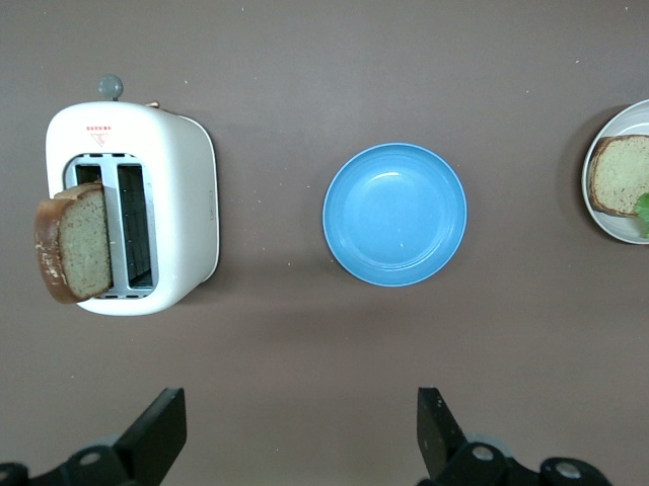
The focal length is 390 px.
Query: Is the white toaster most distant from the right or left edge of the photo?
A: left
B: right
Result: B
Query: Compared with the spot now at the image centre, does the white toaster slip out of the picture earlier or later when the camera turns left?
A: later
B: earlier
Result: A
